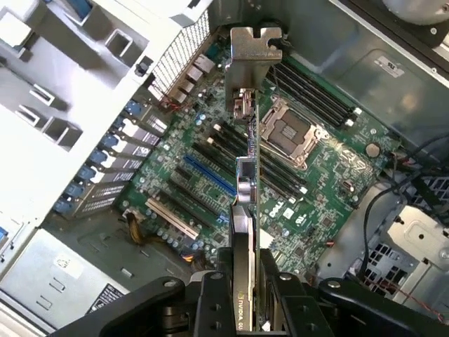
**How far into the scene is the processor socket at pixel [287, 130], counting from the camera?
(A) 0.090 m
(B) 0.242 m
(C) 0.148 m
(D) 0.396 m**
(D)

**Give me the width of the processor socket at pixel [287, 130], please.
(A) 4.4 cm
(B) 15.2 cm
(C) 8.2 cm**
(C)

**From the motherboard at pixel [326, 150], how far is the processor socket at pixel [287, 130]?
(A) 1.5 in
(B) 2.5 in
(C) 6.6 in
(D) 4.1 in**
(B)

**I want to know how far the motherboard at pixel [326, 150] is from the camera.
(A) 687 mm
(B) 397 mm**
(B)

